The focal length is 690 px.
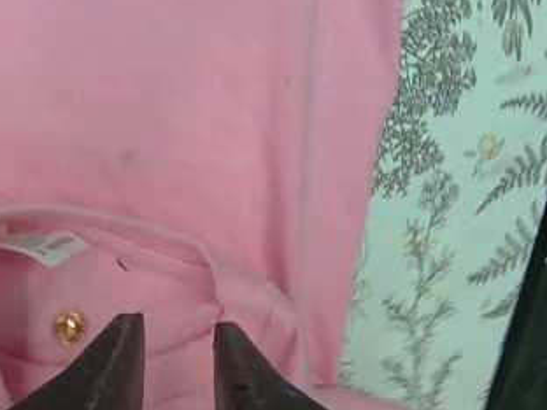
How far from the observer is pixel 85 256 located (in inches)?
9.00

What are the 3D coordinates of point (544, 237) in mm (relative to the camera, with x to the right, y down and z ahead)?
(115, 15, 311)

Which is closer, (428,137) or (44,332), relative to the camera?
(44,332)

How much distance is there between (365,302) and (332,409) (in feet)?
0.15

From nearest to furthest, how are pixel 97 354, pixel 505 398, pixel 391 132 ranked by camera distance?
pixel 97 354 < pixel 391 132 < pixel 505 398

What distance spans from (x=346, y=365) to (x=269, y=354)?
0.06m

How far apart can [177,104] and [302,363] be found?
97 mm

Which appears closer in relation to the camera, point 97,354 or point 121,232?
point 97,354

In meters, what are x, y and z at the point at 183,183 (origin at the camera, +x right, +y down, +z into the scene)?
(-0.032, -0.007, 0.239)

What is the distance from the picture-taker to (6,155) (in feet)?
0.70

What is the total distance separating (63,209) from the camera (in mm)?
206

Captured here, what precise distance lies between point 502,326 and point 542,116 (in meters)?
0.09

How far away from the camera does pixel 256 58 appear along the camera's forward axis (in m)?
0.24

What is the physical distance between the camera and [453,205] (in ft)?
0.95

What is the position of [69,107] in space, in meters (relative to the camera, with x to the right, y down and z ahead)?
(-0.066, -0.032, 0.219)

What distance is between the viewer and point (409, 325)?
0.29 m

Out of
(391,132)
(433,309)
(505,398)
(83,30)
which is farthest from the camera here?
(505,398)

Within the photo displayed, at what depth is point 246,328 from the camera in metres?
0.23

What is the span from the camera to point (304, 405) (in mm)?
95

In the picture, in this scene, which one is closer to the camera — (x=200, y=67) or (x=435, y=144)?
(x=200, y=67)

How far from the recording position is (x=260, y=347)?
0.24 metres

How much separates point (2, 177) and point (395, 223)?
0.15 meters

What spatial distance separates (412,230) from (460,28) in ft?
0.26
